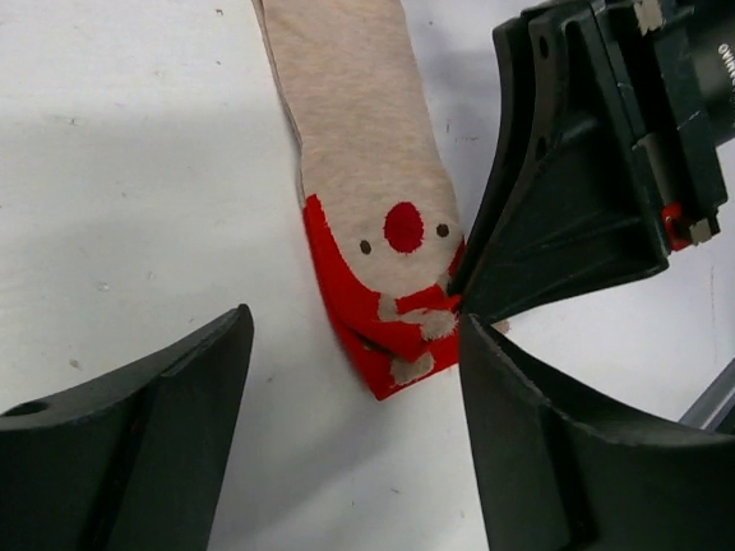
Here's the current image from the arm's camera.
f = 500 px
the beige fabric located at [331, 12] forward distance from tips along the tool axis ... 155 millimeters.
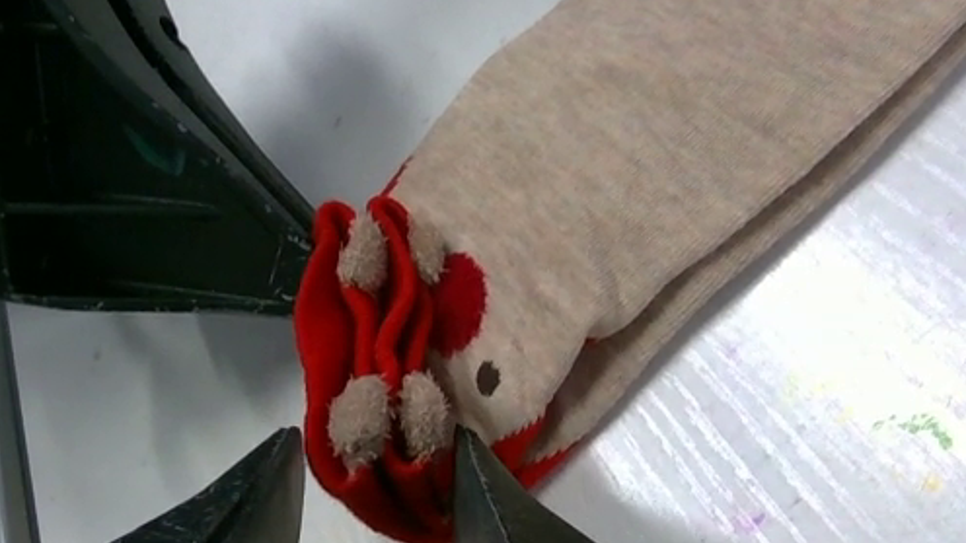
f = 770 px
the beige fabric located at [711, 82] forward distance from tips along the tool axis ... 56 millimeters.
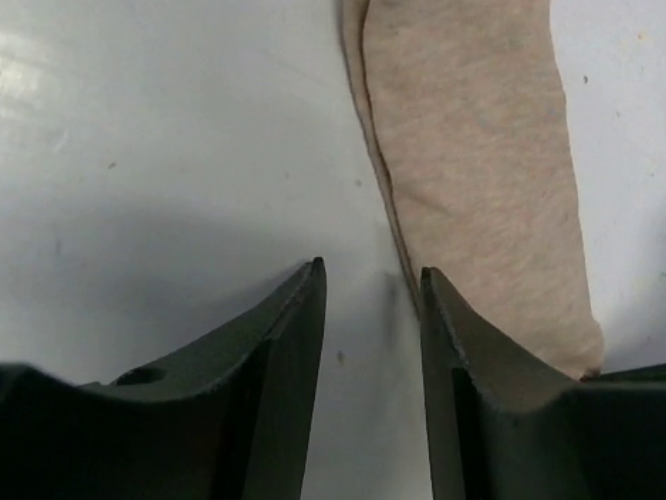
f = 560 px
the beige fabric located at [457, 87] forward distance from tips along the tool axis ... 61 millimeters.
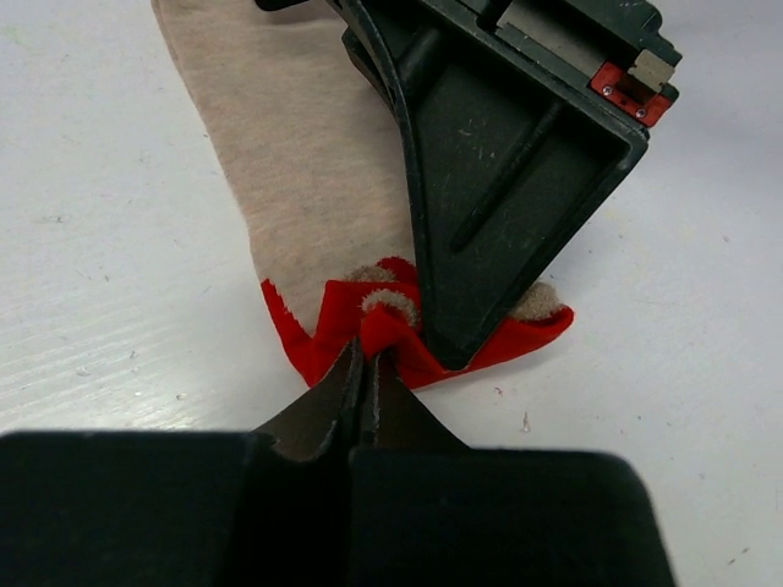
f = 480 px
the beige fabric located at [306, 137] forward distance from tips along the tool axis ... 91 millimeters.
